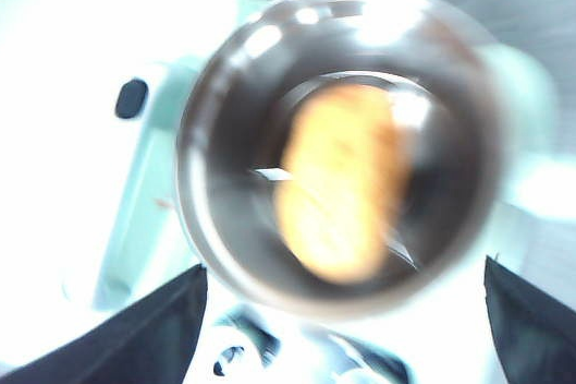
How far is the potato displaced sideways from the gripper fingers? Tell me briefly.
0.1 cm left or so.
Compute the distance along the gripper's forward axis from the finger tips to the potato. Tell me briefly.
Approx. 9.7 cm.
